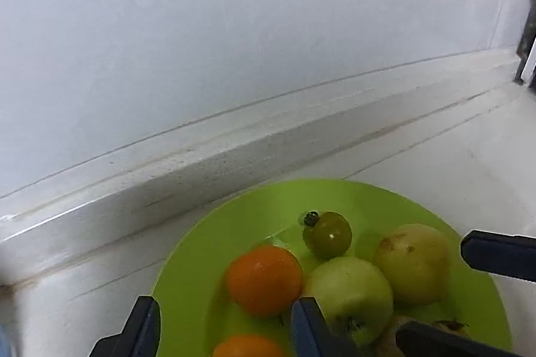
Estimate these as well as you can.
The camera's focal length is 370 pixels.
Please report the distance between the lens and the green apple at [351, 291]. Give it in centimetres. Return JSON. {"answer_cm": 16.7}
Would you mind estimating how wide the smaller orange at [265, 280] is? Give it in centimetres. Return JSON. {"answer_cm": 3.9}
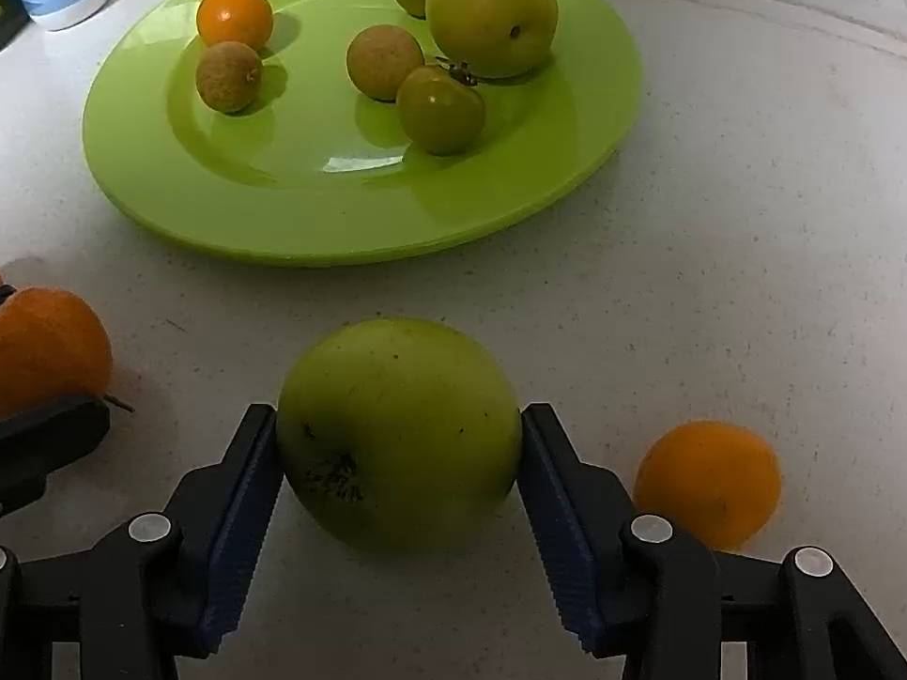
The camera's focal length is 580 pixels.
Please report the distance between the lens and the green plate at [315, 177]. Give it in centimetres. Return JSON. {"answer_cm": 18.9}
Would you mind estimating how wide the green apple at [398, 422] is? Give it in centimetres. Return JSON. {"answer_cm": 4.7}
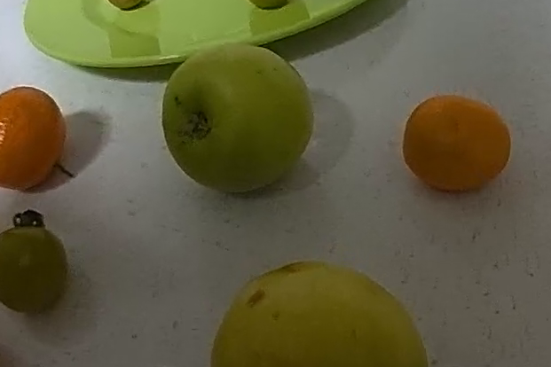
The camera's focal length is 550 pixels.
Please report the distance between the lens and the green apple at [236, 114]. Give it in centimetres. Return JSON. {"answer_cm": 15.9}
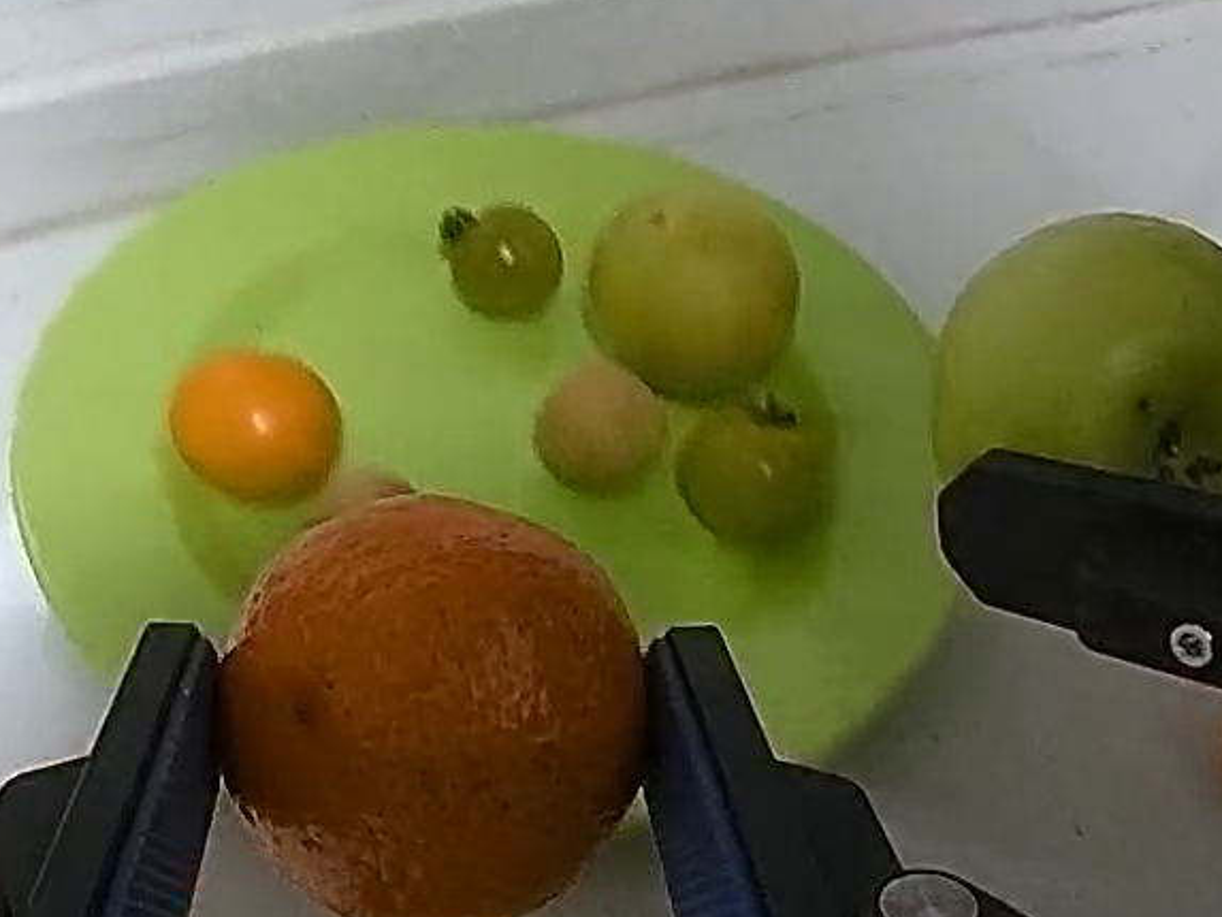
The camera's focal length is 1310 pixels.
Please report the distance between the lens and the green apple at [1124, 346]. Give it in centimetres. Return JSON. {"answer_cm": 13.3}
